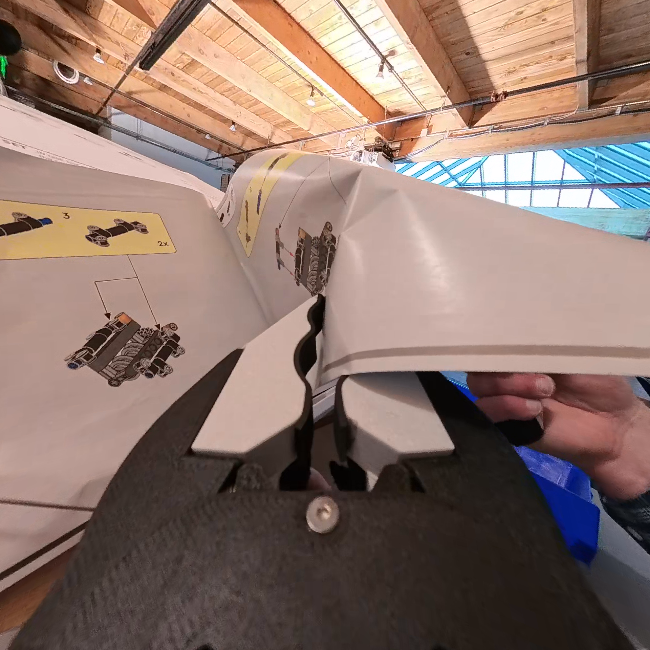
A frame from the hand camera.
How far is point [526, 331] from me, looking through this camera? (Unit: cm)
6.2
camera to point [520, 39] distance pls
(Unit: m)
2.655
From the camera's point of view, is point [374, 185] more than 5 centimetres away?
yep
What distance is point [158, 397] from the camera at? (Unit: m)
0.142
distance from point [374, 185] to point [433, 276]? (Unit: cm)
5.3
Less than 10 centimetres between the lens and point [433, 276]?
yep
